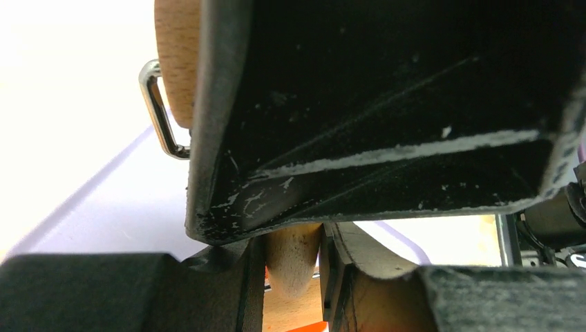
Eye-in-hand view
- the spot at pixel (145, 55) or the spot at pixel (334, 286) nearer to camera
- the spot at pixel (334, 286)
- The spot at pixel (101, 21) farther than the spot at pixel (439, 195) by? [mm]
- approximately 253 mm
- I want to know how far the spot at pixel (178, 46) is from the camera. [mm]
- approximately 56 mm
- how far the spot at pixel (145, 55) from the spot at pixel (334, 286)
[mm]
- approximately 320 mm
